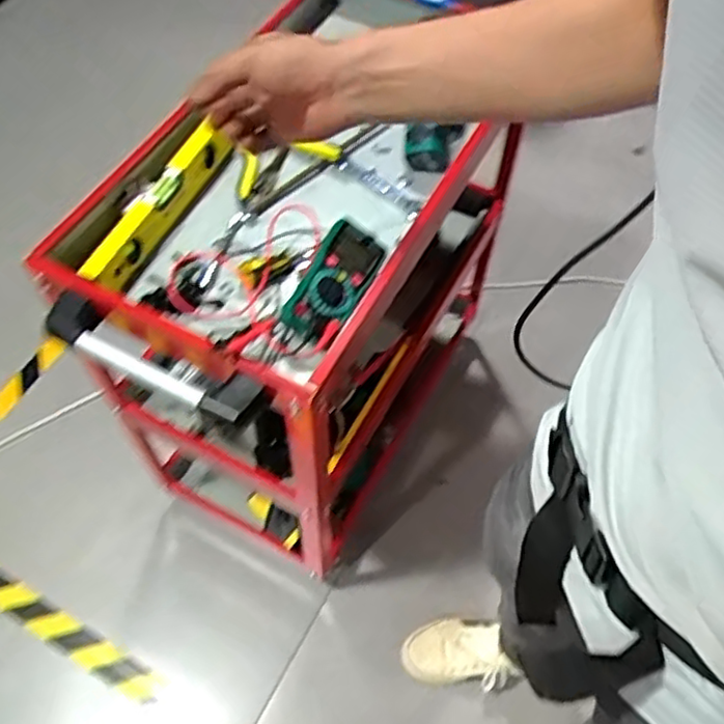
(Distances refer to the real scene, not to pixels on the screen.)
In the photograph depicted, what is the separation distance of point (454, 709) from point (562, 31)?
3.435ft

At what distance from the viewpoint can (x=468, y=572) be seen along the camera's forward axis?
1.284m

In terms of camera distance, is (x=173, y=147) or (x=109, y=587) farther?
(x=109, y=587)

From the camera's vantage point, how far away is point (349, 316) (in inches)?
28.12

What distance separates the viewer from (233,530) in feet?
4.347

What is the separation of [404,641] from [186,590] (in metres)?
0.415

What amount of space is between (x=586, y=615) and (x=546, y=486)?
8.5cm

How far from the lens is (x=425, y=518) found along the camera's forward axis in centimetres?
131.8

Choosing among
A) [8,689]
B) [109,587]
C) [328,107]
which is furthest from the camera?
[109,587]

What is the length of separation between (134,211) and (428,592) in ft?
2.795

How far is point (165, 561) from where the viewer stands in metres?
1.287

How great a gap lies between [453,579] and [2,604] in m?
0.810

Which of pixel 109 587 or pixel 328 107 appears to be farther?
pixel 109 587

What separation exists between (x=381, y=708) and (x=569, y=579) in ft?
2.754

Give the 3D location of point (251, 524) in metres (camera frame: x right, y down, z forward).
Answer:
(-0.213, 0.312, 1.336)

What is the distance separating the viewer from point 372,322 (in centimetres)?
72.9

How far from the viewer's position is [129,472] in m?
1.407

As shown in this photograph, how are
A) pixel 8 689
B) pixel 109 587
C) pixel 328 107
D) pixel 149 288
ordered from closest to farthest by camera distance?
1. pixel 328 107
2. pixel 149 288
3. pixel 8 689
4. pixel 109 587

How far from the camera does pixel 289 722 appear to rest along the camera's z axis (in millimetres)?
1136

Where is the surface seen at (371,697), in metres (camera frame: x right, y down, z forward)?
(0.017, 0.568, 1.174)

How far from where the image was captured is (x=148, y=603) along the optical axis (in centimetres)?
126.2

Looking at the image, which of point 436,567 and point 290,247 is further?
point 436,567

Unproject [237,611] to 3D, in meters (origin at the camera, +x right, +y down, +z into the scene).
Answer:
(-0.239, 0.477, 1.329)
